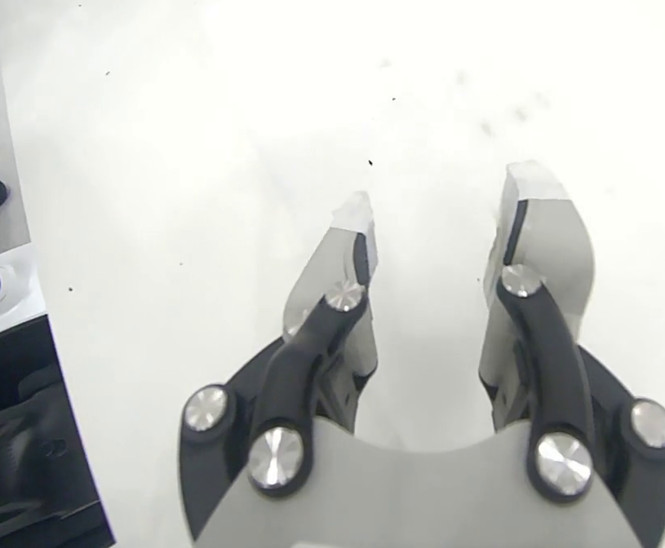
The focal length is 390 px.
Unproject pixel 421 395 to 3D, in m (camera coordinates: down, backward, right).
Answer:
(0.048, -0.160, 0.036)

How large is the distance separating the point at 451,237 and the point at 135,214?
16.0 centimetres

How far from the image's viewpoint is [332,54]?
19.3 centimetres

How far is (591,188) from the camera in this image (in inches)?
5.79

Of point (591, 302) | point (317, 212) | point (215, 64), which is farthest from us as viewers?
point (215, 64)

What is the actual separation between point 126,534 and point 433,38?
0.869 ft

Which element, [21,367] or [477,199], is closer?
[477,199]

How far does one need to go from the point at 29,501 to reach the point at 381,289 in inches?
27.84

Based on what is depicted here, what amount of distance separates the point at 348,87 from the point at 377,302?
10.8 cm

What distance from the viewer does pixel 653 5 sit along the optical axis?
0.477 feet

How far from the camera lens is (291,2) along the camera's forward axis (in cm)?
20.6

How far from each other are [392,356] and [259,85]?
0.502ft

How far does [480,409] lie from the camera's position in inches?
6.01

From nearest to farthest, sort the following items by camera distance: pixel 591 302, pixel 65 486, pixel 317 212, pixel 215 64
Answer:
1. pixel 591 302
2. pixel 317 212
3. pixel 215 64
4. pixel 65 486

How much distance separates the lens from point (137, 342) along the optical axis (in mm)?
203

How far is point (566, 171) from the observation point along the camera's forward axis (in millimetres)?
151

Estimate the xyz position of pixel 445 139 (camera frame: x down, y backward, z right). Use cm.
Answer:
(-6.1, -16.9, 5.3)

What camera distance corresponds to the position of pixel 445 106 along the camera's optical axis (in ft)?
0.56

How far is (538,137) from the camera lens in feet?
0.51

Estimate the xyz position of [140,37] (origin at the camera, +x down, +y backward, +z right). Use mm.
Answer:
(-142, -235, -118)

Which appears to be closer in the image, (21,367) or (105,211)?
(105,211)

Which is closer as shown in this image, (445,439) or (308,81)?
(445,439)

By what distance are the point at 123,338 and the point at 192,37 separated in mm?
167
